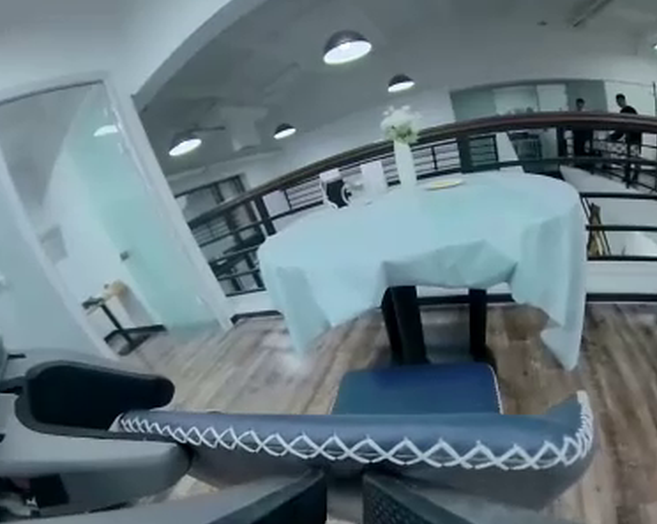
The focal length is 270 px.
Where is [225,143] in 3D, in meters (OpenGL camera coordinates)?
(-1.896, 2.263, -4.938)

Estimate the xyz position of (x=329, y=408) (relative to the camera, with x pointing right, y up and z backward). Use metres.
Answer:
(-0.002, -0.648, -1.068)

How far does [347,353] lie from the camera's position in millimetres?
1400

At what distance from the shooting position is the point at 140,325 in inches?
120.51

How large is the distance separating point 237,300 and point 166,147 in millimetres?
3299

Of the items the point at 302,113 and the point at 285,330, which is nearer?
the point at 285,330

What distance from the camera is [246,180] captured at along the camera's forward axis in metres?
5.801

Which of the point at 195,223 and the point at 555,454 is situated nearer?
the point at 555,454

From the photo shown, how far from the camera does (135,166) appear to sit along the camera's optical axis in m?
1.879

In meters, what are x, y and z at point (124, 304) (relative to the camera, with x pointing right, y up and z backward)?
(-2.594, -0.391, -2.964)

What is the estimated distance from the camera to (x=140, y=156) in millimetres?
1871

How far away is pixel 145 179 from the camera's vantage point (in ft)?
6.231

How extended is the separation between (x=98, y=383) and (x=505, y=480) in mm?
229

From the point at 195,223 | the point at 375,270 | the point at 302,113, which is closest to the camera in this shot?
the point at 375,270

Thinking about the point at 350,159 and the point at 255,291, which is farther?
the point at 255,291

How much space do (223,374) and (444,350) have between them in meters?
1.427

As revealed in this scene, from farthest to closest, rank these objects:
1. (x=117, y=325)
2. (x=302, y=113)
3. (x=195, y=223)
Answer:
(x=302, y=113) → (x=117, y=325) → (x=195, y=223)

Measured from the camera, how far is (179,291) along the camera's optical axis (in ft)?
7.619

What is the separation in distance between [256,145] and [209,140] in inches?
39.88

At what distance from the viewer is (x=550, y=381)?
79.4 centimetres

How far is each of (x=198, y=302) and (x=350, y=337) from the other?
1498 mm

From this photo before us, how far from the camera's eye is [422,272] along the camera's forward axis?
1.451 ft

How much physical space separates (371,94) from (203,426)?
21.679 feet
